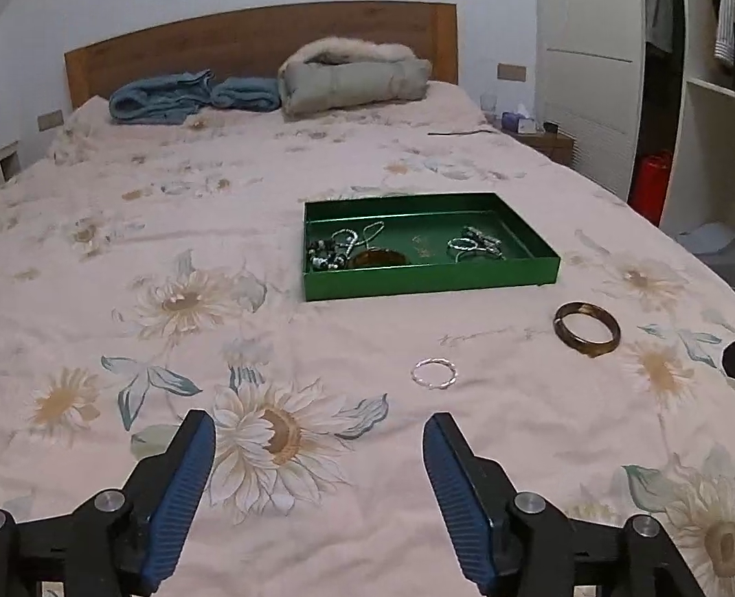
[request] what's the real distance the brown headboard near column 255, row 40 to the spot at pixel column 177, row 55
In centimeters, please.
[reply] 35.7 centimetres
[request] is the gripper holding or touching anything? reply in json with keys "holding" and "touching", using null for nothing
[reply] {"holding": null, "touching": null}
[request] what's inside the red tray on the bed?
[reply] the tray is actually green, not red, and it has some jewelry-like pieces in it.
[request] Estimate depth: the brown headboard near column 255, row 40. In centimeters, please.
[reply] 155.0 centimetres
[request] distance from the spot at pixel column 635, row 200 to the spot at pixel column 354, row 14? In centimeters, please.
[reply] 140.9 centimetres
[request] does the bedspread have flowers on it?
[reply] yes, the bedspread has a floral pattern.
